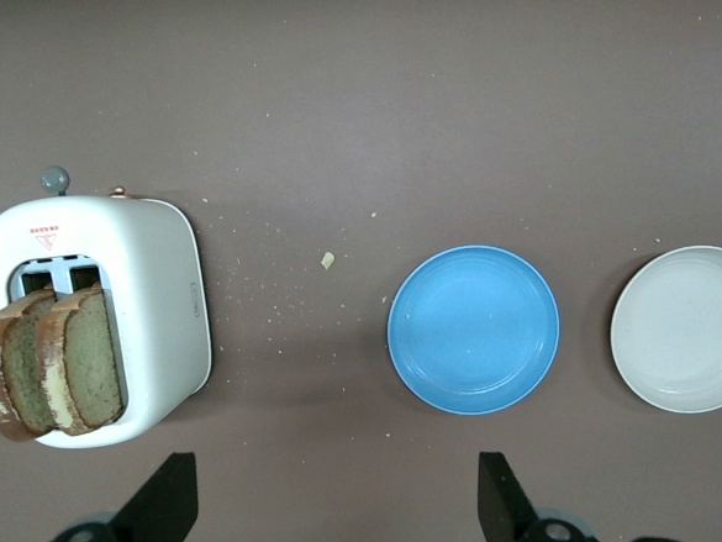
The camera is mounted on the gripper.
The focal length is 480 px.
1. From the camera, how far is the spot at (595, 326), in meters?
about 0.562m
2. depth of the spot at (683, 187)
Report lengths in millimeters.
about 547mm
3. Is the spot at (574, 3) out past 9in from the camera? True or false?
true
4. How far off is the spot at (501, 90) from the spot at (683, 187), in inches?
about 9.4in
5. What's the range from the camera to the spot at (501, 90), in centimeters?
about 54.2cm
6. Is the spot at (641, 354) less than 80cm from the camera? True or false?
true
